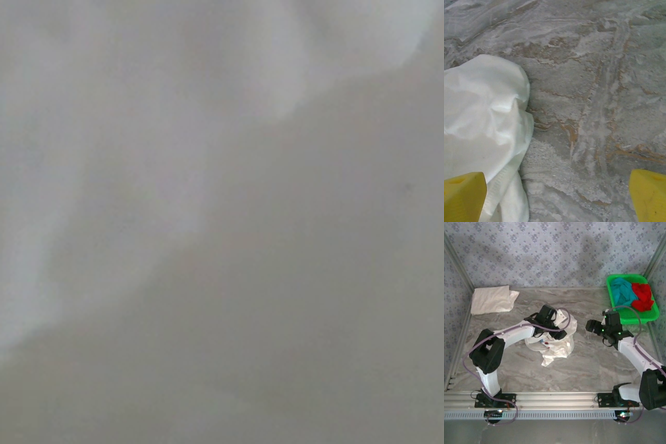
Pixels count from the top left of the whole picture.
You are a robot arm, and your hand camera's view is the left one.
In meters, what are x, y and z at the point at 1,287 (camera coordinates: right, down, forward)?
(-0.040, 0.012, 0.151)

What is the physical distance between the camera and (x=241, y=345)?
0.151m

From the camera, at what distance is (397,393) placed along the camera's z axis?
0.144 metres

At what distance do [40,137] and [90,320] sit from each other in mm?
36

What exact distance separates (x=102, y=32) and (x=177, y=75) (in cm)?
1.7

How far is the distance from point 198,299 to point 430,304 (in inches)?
1.65

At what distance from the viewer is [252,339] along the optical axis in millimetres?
150

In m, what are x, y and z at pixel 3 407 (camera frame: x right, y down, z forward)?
(-0.039, 0.033, 0.150)

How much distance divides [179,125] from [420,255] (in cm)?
5.1

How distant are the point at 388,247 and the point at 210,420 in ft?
0.145

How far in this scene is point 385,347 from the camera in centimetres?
14.6

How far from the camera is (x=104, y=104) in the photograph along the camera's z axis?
0.517 feet

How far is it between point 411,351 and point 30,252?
7.1cm

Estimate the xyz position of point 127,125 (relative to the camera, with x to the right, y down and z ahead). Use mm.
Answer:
(-18, -19, 157)

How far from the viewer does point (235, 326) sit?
5.95 inches

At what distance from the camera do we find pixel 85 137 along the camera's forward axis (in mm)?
157

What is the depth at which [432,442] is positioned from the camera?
14.2cm

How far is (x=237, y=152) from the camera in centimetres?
15.5
